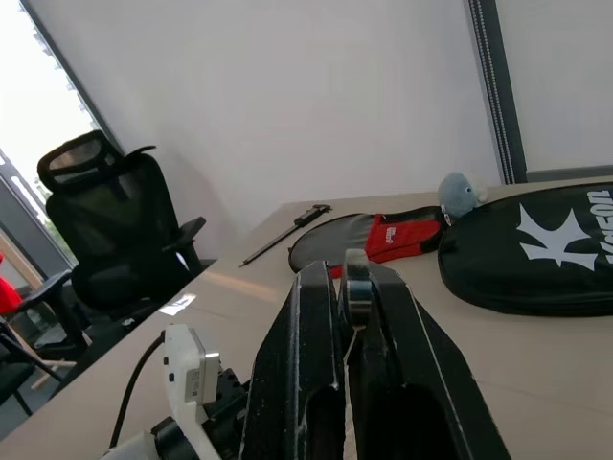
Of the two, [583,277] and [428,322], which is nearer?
[428,322]

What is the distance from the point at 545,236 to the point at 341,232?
32.2 cm

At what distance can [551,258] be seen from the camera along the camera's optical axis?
1.306ft

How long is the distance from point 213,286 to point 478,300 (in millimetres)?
518

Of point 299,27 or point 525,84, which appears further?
point 299,27

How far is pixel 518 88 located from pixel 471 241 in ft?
1.335

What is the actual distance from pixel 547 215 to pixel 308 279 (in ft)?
1.590

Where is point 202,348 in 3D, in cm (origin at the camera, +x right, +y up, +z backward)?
(-6.8, -8.0, -25.3)

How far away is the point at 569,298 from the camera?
0.357 m

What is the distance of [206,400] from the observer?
0.254 m

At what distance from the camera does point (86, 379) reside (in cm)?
64.9

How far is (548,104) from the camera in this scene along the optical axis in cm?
68.8

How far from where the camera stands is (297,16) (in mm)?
866

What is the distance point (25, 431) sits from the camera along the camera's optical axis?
0.581 meters

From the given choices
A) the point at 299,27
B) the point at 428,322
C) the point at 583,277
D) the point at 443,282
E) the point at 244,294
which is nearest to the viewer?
the point at 428,322

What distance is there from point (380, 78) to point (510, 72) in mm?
263

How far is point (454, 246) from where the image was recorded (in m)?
0.488

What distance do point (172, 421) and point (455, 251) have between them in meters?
0.373

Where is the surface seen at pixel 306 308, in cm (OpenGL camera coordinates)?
(0.1, -1.5, -7.3)

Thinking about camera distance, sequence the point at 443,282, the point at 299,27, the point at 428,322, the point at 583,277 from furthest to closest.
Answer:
1. the point at 299,27
2. the point at 443,282
3. the point at 583,277
4. the point at 428,322

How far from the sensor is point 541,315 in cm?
37.6

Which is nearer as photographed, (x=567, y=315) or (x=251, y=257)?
(x=567, y=315)

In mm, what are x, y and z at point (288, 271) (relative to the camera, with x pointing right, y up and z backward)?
(-25, -76, -678)
